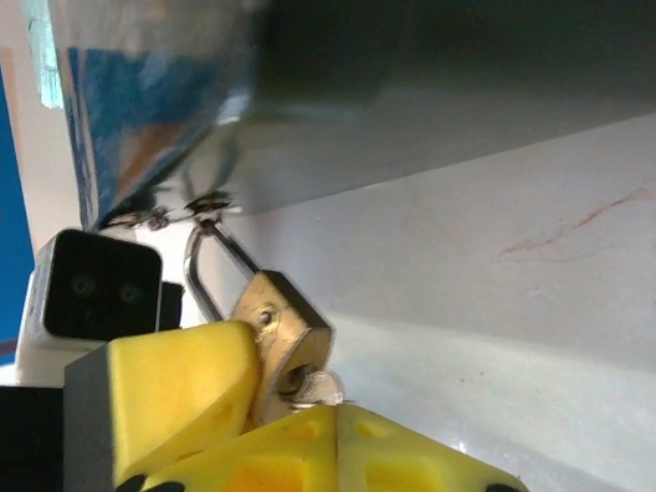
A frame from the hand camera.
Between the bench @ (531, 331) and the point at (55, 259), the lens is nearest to the bench @ (531, 331).
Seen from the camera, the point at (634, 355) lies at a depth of 0.098 m.
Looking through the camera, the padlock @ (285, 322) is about 0.106 m away.
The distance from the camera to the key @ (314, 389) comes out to 0.106 m.
